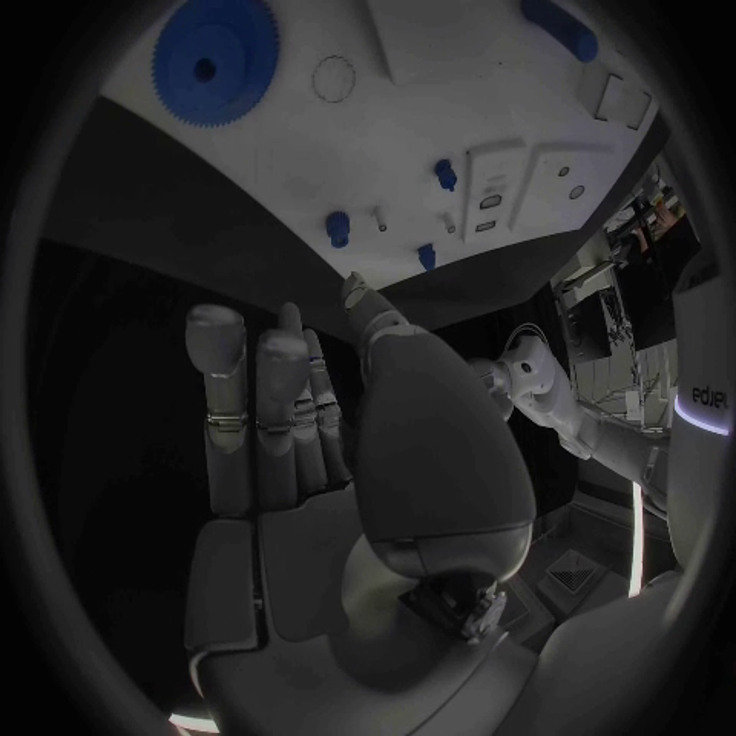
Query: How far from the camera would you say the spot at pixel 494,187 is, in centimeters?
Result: 13.9 cm
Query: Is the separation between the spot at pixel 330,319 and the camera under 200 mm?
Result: no
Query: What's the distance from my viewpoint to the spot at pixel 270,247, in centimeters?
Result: 18.0 cm
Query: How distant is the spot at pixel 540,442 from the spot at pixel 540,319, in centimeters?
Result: 64.4 cm
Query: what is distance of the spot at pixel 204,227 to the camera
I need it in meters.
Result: 0.129 m
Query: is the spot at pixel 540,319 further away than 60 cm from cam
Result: yes
